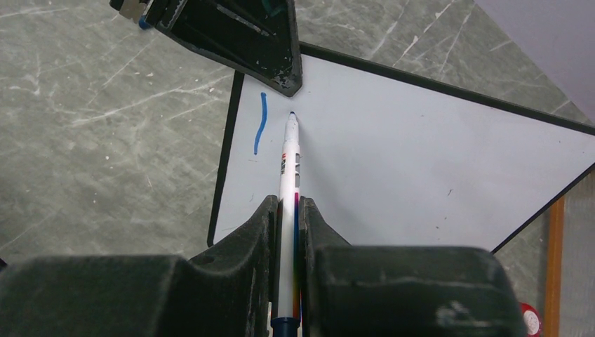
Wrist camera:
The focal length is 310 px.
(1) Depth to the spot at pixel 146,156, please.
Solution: ~31.6 cm
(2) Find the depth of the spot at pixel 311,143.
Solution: ~22.1 cm
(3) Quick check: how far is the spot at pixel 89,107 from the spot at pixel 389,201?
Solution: ~31.3 cm
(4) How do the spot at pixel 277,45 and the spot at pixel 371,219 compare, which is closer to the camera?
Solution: the spot at pixel 277,45
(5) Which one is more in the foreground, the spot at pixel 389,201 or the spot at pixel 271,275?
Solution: the spot at pixel 271,275
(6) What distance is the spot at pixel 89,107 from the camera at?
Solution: ~31.1 cm
